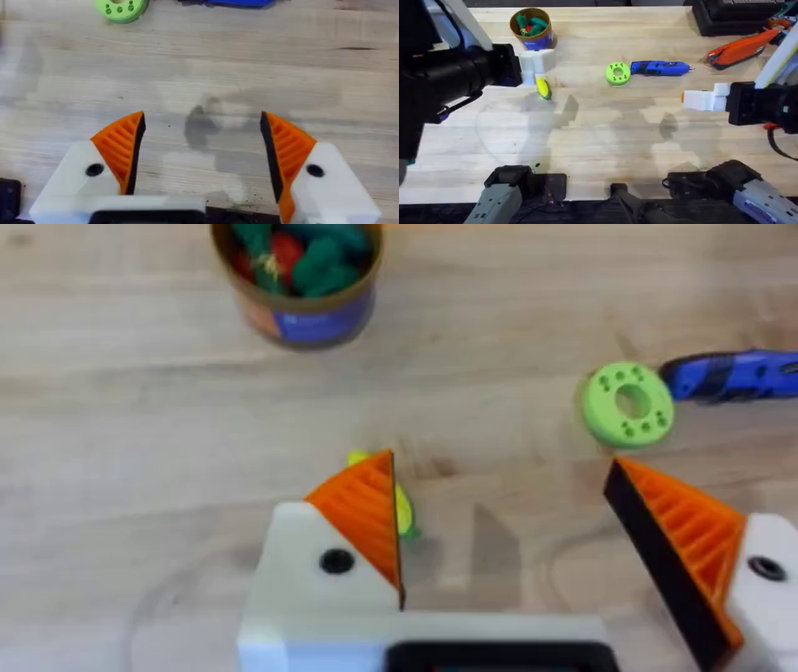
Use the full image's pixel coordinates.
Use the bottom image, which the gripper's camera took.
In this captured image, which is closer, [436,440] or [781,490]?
[436,440]

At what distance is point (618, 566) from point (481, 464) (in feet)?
0.519

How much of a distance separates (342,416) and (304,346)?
0.079 meters

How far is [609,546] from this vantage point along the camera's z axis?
425mm

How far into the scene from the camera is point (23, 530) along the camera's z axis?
0.365m

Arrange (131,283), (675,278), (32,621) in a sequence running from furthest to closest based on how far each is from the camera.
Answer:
(675,278) > (131,283) > (32,621)

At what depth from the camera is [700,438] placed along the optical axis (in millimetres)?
468

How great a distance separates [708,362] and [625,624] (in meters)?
0.272

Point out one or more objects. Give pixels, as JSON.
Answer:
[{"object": "bucket", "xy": [296, 301]}, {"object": "vegetable", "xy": [404, 509]}]

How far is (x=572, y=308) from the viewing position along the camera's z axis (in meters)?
0.493

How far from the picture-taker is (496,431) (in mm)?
441

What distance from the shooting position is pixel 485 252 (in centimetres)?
50.0

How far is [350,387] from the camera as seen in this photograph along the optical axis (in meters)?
0.434

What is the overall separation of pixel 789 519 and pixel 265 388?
21.02 inches

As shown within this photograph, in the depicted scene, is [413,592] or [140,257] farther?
[140,257]

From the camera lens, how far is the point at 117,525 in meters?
0.374

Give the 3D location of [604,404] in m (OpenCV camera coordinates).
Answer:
(0.203, -0.047, 0.442)

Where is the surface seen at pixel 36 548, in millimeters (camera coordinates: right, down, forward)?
(-288, 77, 362)
